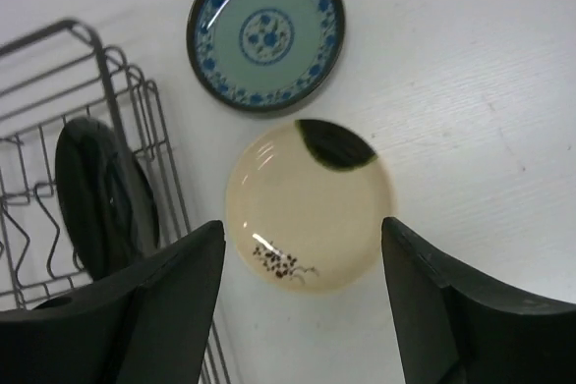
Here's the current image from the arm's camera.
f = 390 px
- end effector to the teal plate at 265,33 axial (centimeters): 25
- distance, fingertips to the beige plate at 305,220 (centimeters): 20
- the teal plate at 265,33 side-to-side offset (centimeters; count right as positive): -4
